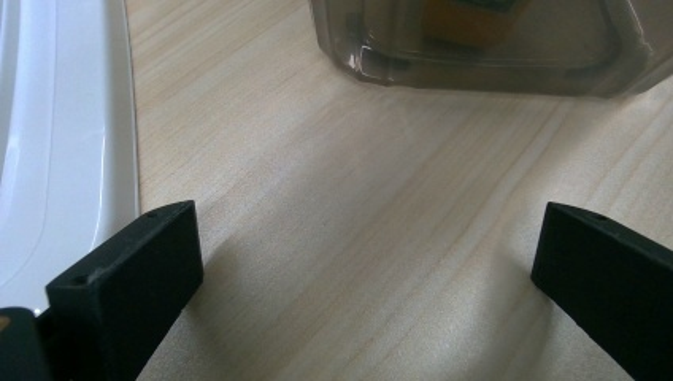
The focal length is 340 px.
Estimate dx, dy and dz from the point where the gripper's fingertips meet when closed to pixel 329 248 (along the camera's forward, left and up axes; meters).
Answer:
(-0.011, 0.012, -0.011)

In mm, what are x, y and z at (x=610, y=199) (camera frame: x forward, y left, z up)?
(109, -88, -3)

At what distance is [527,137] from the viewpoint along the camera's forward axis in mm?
118

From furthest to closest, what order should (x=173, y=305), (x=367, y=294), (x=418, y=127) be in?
(x=418, y=127), (x=367, y=294), (x=173, y=305)

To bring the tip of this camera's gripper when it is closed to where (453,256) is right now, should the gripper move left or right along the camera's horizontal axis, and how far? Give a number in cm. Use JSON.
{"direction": "right", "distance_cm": 2.4}

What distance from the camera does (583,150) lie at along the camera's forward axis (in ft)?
0.381

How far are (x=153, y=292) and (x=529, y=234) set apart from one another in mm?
101

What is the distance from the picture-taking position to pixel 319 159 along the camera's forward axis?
11.4 centimetres

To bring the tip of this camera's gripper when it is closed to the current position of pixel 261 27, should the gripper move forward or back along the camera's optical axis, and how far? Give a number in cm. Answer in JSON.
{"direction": "forward", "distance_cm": 2.8}

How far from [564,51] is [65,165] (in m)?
0.183

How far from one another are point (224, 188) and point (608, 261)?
0.099 m

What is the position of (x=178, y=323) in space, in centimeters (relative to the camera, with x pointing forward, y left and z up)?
(9.2, 4.2, -3.6)

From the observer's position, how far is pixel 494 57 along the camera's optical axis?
13.2 centimetres

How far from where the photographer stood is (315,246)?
10.1cm

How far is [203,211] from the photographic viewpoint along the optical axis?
106 millimetres

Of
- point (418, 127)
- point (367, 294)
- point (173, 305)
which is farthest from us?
point (418, 127)

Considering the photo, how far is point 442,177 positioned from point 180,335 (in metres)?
0.090

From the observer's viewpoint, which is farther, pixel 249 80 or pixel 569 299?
pixel 249 80

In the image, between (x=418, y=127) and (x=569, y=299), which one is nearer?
(x=569, y=299)

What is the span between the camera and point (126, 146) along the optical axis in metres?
0.115

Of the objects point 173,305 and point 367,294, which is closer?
point 173,305

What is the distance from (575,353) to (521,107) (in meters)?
0.081

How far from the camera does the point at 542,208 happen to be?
107mm

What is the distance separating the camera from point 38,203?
0.346 feet

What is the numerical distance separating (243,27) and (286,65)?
0.028 metres

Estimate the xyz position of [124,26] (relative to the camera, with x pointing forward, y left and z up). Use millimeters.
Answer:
(139, 86, 67)

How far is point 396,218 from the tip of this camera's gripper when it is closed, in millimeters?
11
